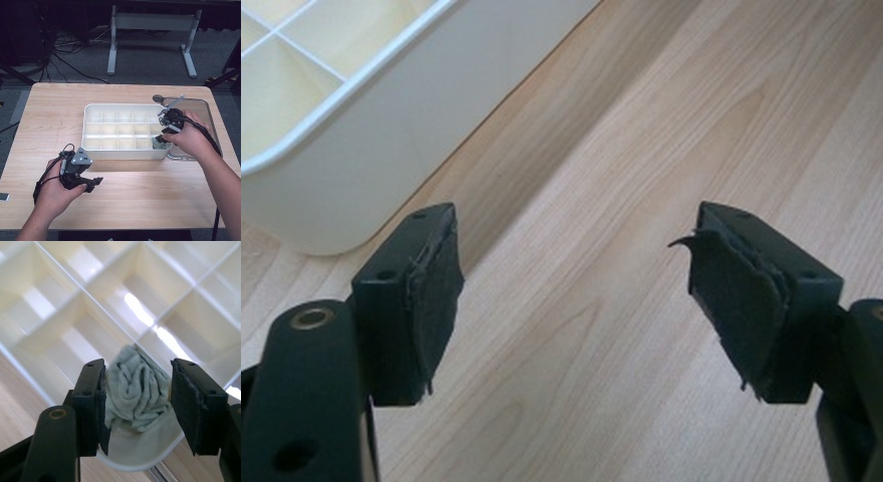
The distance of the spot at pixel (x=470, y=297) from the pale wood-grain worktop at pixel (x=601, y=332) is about 5 cm.
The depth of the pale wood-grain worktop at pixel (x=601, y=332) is 17 cm.
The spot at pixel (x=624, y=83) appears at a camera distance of 22 cm.
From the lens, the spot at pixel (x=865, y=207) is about 20 cm away.
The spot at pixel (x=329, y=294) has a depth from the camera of 17 cm.
